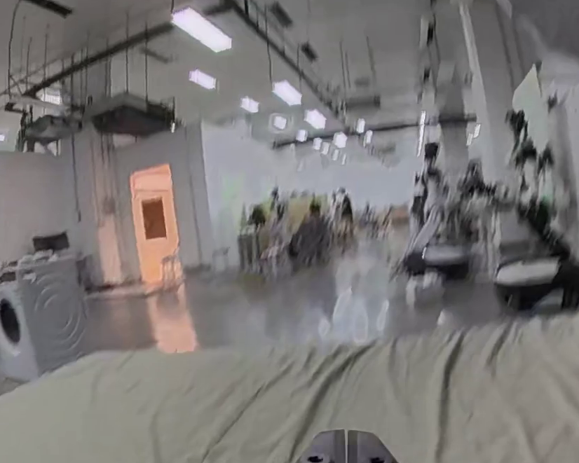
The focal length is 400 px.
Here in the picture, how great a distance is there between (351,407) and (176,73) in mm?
8789

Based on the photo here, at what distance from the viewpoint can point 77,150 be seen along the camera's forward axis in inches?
309.32

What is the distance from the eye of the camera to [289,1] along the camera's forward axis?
7.04 m

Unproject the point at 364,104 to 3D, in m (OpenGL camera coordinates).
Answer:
(1.552, 2.766, -8.254)

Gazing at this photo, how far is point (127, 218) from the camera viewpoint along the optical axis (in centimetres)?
799.3

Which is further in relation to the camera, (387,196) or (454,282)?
(387,196)

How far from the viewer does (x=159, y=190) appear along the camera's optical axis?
8109 mm

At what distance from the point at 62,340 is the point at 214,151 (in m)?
5.70

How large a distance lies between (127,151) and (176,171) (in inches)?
52.35

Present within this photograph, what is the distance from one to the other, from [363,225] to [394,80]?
3254 millimetres

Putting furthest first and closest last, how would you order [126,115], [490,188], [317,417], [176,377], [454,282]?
[126,115] → [454,282] → [490,188] → [176,377] → [317,417]

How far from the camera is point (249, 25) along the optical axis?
5.10 metres

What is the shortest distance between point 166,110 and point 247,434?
804.8cm

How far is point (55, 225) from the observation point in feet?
24.49

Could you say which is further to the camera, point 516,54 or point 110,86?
point 110,86

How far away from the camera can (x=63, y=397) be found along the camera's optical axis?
3.308 feet

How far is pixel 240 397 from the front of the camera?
91.0cm

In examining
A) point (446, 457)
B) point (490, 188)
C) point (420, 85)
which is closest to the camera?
point (446, 457)

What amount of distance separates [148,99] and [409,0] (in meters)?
5.56

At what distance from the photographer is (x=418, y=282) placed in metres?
3.53

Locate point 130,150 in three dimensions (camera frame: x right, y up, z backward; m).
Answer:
(-3.441, 1.764, -8.106)

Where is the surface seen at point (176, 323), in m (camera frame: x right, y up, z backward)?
(-1.262, -0.989, -4.239)

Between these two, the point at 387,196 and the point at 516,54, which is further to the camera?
the point at 387,196
